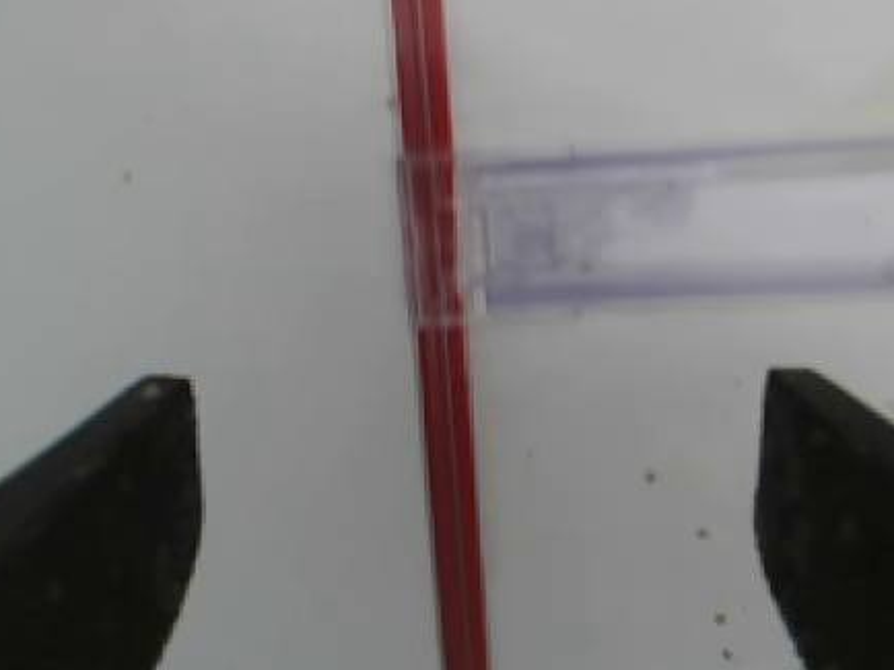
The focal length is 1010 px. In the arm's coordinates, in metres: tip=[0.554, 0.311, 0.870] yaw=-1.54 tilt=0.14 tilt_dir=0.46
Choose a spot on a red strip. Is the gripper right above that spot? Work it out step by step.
Red strip: pixel (450, 357)
Going straight down, the gripper lands at: (499, 231)
Offset right in the picture ≈ -0.011 m
Offset up in the picture ≈ -0.030 m
Picture right, in the arm's axes = (cos(yaw), sin(yaw)) = (cos(-1.54), sin(-1.54)) = (0.031, -1.000)
Picture up, in the arm's axes = (-sin(yaw), cos(yaw)) = (1.000, 0.031)
Move = offset right * picture right + offset up * picture up = -0.011 * (0.031, -1.000) + (-0.030) * (1.000, 0.031) = (-0.030, 0.010) m
New position = tip + move = (0.554, 0.311) + (-0.030, 0.010) = (0.524, 0.321) m
Length of the move = sqrt((-0.030)^2 + 0.010^2) = 0.032 m
Lined up (within 0.02 m)? 0.032 >= 0.02, so no
